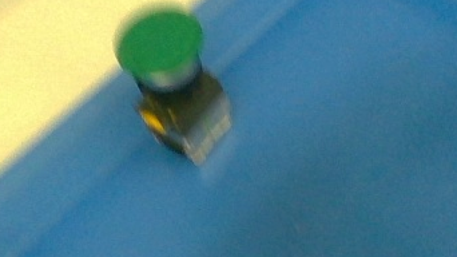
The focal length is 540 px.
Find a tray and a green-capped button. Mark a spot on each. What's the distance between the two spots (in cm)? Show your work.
Tray: at (420, 71), depth ≈ 28.1 cm
Green-capped button: at (159, 47), depth ≈ 22.1 cm
Difference in the image plane ≈ 13.1 cm
Depth difference = 28.1 - 22.1 = 6.0 cm
Straight-line distance = √(difference in the image plane² + depth difference²) = √(13.1² + 6.0²) = 14.4 cm
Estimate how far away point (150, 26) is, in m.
0.226
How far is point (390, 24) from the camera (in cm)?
29.9
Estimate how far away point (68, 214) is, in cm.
27.5
